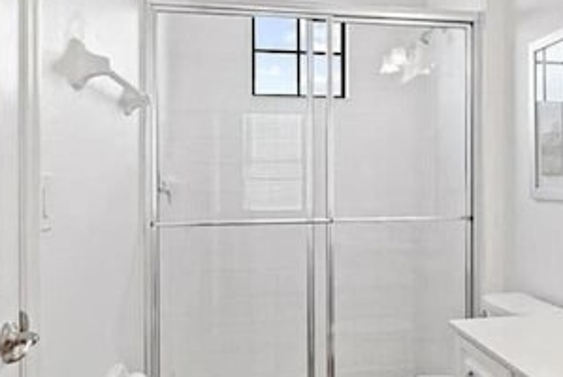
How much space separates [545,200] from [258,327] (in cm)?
140

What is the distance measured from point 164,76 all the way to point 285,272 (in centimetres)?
102

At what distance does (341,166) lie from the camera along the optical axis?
2912 mm

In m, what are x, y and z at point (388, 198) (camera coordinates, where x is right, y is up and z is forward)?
(0.51, -0.05, 2.94)

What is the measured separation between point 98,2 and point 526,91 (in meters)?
1.61

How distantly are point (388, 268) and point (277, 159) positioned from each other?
737mm

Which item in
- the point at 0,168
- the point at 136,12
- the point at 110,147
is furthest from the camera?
the point at 136,12

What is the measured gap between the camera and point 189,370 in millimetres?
2888

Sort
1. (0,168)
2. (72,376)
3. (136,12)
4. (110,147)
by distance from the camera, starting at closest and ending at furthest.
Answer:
(0,168), (72,376), (110,147), (136,12)

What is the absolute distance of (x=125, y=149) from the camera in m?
2.33

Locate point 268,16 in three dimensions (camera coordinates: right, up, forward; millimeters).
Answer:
(-47, 765, 2837)

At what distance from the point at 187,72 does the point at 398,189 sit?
109 cm

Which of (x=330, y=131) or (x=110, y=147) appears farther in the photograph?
(x=330, y=131)

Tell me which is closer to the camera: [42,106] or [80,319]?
[42,106]

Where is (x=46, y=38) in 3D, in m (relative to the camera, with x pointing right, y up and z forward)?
(-0.49, 0.32, 1.44)

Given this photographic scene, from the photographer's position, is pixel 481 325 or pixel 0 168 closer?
pixel 0 168

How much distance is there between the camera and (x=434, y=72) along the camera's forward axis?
9.51 ft

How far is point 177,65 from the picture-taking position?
9.41ft

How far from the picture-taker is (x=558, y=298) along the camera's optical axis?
2215 millimetres

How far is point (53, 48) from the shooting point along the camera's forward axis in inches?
58.8

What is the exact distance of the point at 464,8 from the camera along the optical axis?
288cm

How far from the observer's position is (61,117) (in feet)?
5.10

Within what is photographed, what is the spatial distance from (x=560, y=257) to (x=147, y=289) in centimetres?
167
